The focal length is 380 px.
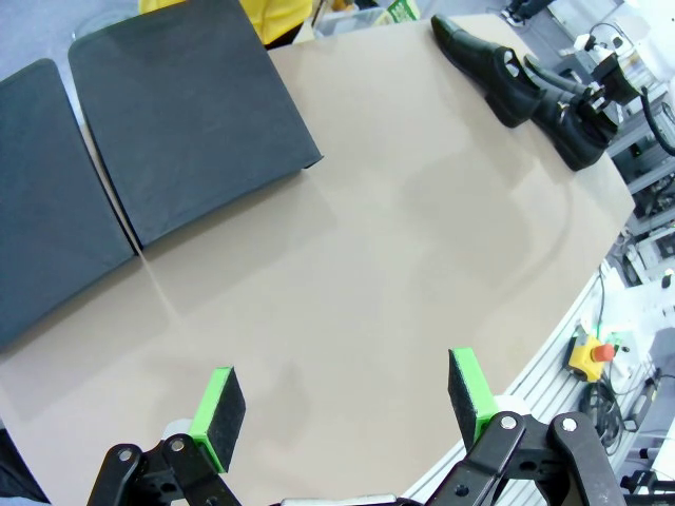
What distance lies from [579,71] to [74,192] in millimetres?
3163

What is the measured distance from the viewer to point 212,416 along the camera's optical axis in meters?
0.103

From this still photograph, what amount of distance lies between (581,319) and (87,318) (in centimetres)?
89.1

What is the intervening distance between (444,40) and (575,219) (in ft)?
1.371

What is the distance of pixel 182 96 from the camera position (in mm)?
350

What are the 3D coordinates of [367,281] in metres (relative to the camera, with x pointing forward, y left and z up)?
(0.456, -0.034, -0.027)

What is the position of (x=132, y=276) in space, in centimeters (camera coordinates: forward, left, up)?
(37.0, 22.2, -1.9)

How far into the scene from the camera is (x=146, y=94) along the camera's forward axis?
1.090 feet

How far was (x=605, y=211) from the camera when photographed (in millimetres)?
676

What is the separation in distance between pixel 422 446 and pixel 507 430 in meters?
0.382

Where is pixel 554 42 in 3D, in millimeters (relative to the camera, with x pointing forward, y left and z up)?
(2375, -1719, 1736)

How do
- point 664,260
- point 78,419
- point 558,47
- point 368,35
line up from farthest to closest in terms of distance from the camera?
point 558,47 → point 664,260 → point 368,35 → point 78,419

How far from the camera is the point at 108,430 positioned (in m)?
0.316

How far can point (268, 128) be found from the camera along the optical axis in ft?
1.278

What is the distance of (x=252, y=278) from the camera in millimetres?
413

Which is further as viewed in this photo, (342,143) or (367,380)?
(342,143)

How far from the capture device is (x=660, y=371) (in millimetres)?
787

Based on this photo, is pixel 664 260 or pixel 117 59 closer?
pixel 117 59

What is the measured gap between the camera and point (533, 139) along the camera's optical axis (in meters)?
0.651

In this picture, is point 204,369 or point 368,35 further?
point 368,35

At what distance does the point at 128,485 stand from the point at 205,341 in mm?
315

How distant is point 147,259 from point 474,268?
0.418 metres

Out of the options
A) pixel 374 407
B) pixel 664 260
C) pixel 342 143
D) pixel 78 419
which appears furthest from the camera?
pixel 664 260
